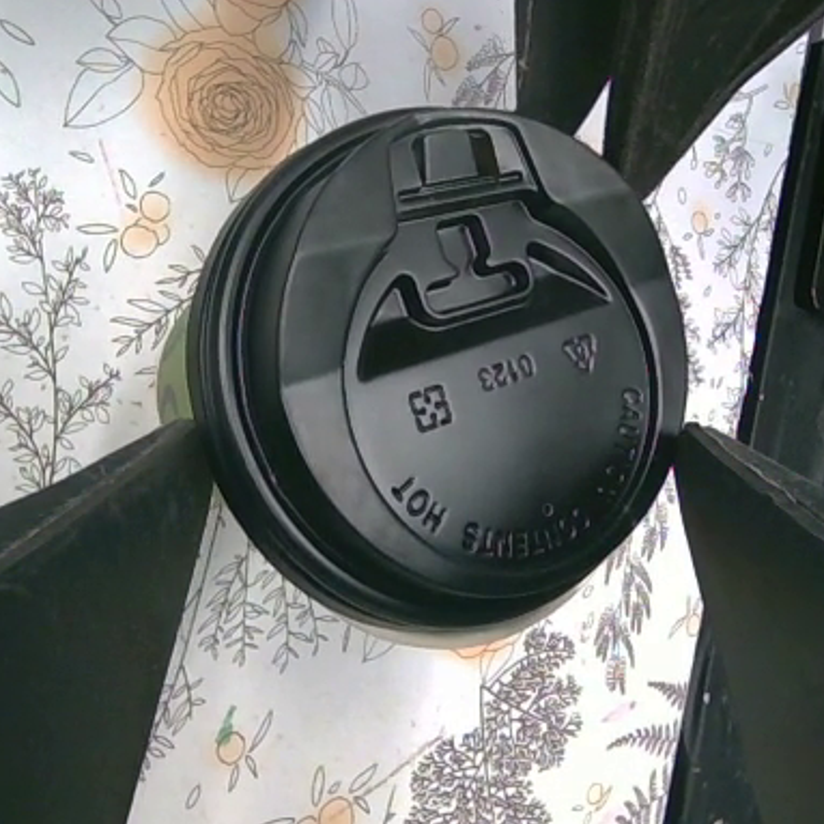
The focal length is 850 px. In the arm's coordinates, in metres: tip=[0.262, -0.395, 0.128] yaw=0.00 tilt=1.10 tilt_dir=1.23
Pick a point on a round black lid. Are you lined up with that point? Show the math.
Round black lid: at (448, 338)
Where the gripper would land if lowered vertically: (444, 443)
Gap right in the image ≈ -0.011 m
Gap up in the image ≈ 0.016 m
Image right, in the arm's axes = (cos(yaw), sin(yaw)) = (cos(0.00), sin(0.00)) = (1.000, 0.000)
Image up, in the arm's axes = (-sin(yaw), cos(yaw)) = (0.000, 1.000)
Move = gap right × image right + gap up × image up = -0.011 × (1.000, 0.000) + 0.016 × (0.000, 1.000) = (-0.011, 0.016) m
Goal = tip + move = (0.262, -0.395) + (-0.011, 0.016) = (0.251, -0.379) m
Length of the move = √((-0.011)² + 0.016²) = 0.019 m
Lined up (within 0.02 m)? 0.019 < 0.02, so yes
